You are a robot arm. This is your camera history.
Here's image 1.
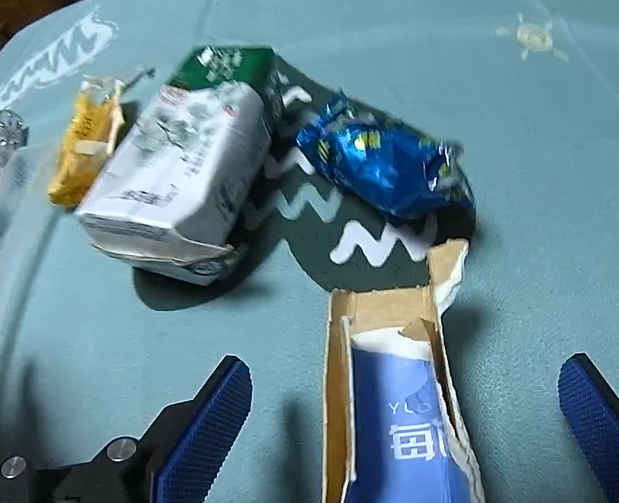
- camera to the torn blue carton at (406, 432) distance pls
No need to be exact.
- 12 centimetres
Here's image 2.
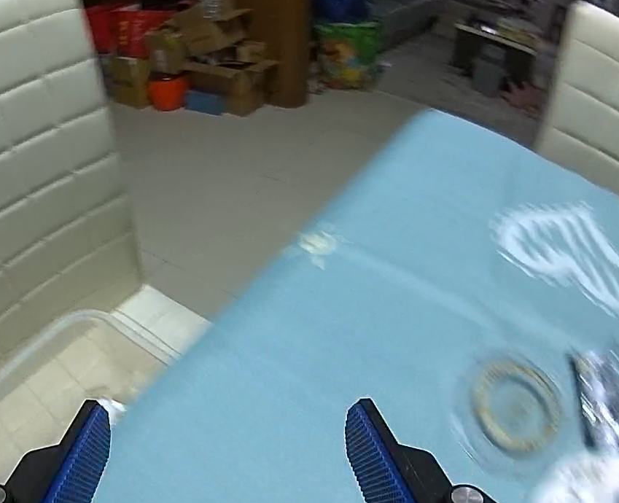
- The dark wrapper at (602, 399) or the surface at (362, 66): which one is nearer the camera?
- the dark wrapper at (602, 399)
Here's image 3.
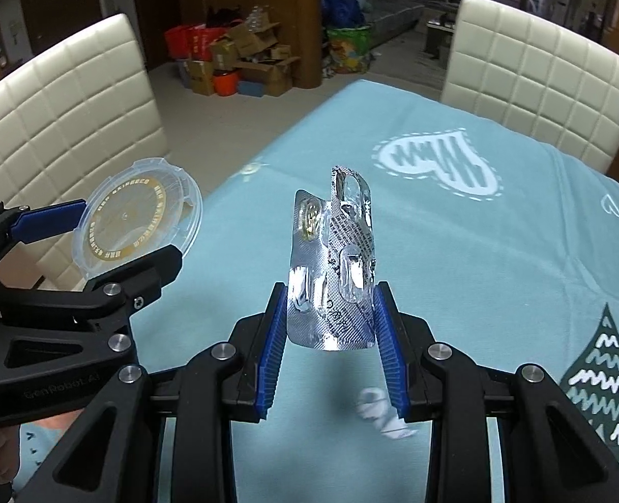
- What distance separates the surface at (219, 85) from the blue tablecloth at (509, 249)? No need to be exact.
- 236 centimetres
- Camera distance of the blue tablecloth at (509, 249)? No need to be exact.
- 28 centimetres
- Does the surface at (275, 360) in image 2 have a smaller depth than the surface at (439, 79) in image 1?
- no
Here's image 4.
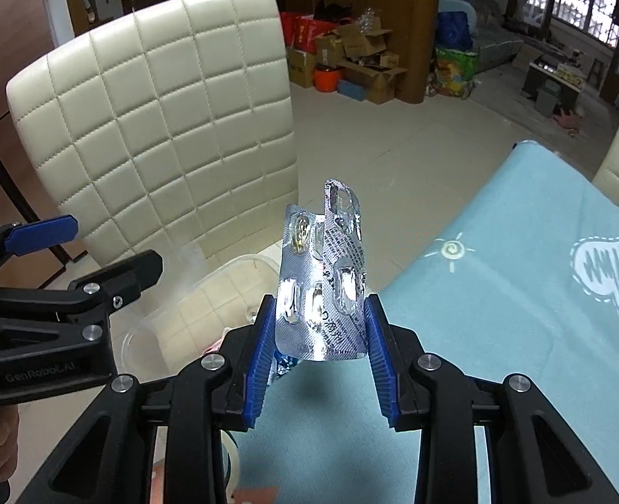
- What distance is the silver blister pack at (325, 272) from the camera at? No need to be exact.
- 12 centimetres
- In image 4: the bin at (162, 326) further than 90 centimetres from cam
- no
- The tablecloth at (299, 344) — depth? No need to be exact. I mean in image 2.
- 26 centimetres
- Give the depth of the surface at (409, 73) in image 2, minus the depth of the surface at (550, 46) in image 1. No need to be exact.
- 267 centimetres
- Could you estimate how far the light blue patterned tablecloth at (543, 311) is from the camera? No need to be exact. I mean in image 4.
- 22 centimetres
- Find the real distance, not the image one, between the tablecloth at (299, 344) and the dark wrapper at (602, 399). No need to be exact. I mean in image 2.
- 21 centimetres
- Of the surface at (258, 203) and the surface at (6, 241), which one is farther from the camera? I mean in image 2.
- the surface at (258, 203)
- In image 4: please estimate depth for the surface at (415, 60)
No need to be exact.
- 170 centimetres
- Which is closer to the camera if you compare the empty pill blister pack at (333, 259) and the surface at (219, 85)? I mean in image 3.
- the empty pill blister pack at (333, 259)
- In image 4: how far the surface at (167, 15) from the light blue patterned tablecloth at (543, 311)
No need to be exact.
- 53 centimetres
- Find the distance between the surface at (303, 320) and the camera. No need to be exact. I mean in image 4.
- 11 centimetres
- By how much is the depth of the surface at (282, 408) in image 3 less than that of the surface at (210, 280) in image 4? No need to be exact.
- 22 centimetres
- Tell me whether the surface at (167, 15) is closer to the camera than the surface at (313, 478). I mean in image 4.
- no
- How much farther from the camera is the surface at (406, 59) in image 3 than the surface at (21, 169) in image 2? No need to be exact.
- 214 centimetres
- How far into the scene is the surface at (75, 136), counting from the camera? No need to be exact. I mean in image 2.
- 47 centimetres
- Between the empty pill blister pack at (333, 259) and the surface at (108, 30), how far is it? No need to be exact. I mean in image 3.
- 59 centimetres
